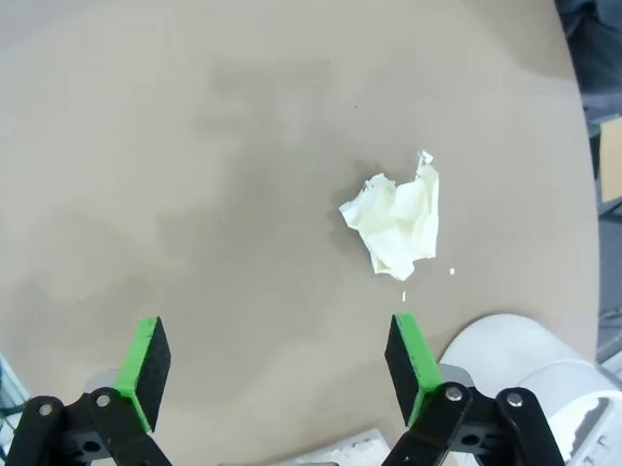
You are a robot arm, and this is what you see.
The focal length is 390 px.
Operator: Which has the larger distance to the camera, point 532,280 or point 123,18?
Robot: Point 532,280
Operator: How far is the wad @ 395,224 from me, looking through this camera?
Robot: 11.1 inches
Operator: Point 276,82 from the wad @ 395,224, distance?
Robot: 5.2 inches
